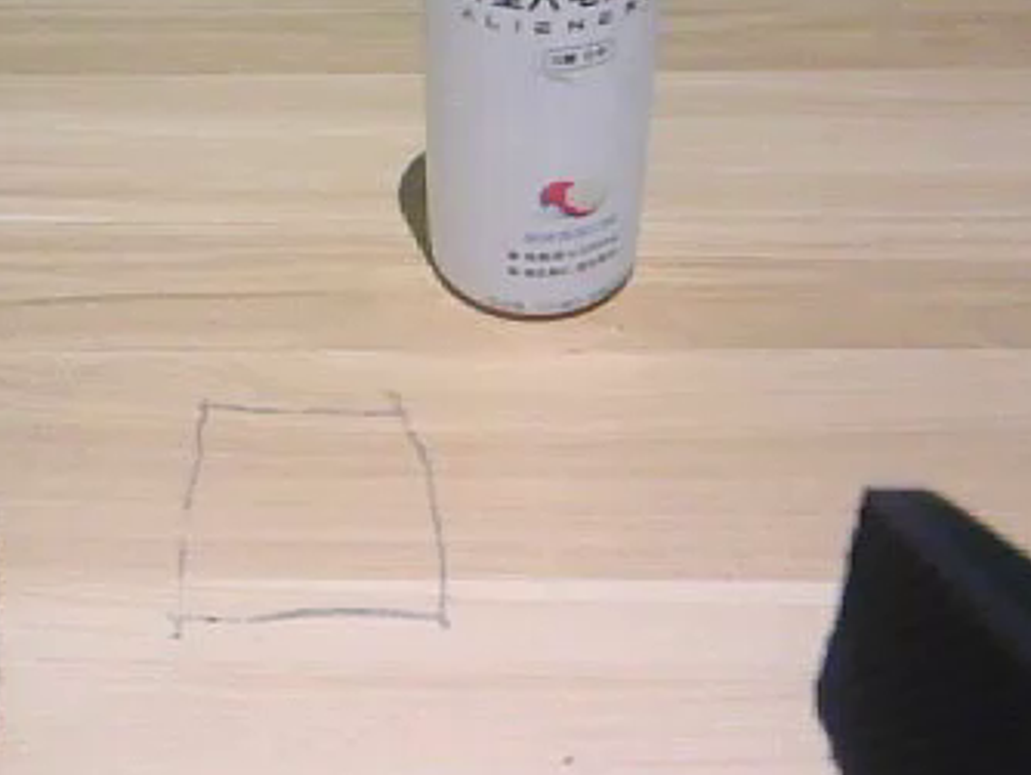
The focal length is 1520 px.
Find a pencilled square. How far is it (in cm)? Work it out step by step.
Location: (310, 514)
Edges: (180, 520), (439, 512)
Span in the image = sqrt((439 - 180)^2 + (520 - 512)^2) = 259 px
Actual span ≈ 6.9 cm
Distance from the camera = focal length * actual span / span in the image = 1520 * 6.9 / 259 = 40.5 cm
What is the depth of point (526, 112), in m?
0.40
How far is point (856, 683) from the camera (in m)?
0.12
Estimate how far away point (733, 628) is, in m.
0.38
